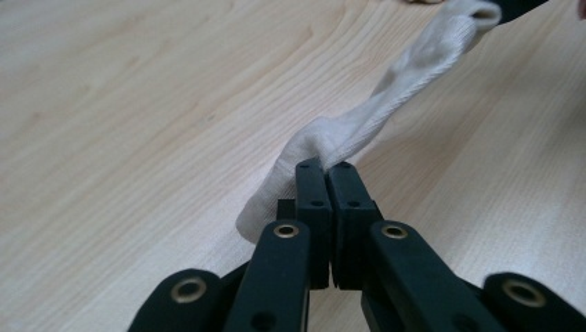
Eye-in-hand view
What is the distance between the camera and the sock at pixel 387,109?
A: 0.11 m
B: 0.16 m
A: 0.11 m
Say the depth of the spot at 227,40.
A: 0.28 m
B: 0.55 m
C: 2.15 m
D: 1.09 m
A: 0.28 m
dist the sock at pixel 387,109 to the spot at 68,62?
A: 0.54 m
B: 0.17 m
C: 0.10 m
D: 0.31 m
D: 0.31 m
Can you measure the spot at 288,20 to the spot at 463,20?
A: 0.11 m
B: 0.22 m
C: 0.46 m
D: 0.05 m
B: 0.22 m
Length of the straight line joining the spot at 380,51 and the spot at 564,298?
A: 0.34 m
B: 0.21 m
C: 0.08 m
D: 0.13 m
B: 0.21 m
From where this photo was taken, how far away is the spot at 288,20?
A: 0.14 m
B: 0.29 m
C: 0.20 m
D: 0.43 m
B: 0.29 m
